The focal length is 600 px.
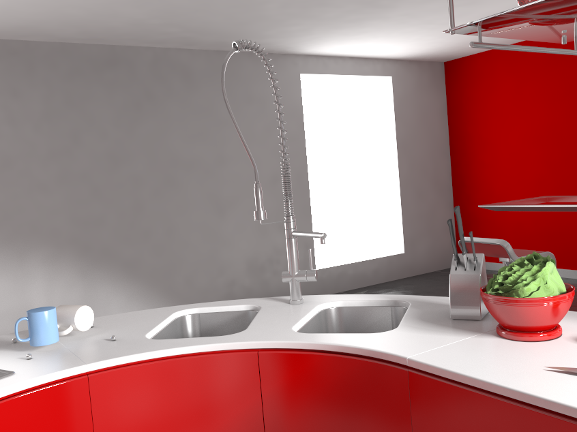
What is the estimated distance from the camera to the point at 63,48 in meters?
5.11

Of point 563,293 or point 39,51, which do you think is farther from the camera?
point 39,51

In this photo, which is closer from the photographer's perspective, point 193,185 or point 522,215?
point 193,185

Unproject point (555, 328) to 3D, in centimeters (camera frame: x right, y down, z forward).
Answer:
(67, 28, 150)

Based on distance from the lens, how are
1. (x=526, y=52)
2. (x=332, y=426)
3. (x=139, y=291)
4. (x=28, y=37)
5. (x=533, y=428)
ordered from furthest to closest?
(x=526, y=52) → (x=139, y=291) → (x=28, y=37) → (x=332, y=426) → (x=533, y=428)

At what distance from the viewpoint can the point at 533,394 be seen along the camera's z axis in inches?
44.9

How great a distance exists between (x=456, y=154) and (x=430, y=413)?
6518 mm

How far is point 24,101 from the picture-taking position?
496cm

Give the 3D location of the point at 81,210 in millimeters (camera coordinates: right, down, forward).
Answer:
(-1763, -44, 5210)

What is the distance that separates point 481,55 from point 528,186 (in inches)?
65.0

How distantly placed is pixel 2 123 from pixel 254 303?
11.8ft

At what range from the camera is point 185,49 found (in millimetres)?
5695

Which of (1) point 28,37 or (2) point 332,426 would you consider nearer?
(2) point 332,426

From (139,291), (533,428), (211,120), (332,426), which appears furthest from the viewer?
(211,120)

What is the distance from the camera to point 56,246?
5.11 m

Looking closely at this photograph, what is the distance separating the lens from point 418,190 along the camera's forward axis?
7.33m

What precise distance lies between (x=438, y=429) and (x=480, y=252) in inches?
101

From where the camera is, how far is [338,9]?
4730 mm

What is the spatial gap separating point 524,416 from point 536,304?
34 centimetres

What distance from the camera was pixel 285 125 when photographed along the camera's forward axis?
6297 millimetres

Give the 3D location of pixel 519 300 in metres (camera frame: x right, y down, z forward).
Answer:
(0.55, 0.20, 1.43)

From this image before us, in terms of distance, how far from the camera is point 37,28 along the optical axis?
15.2 feet

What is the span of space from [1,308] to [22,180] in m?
1.03
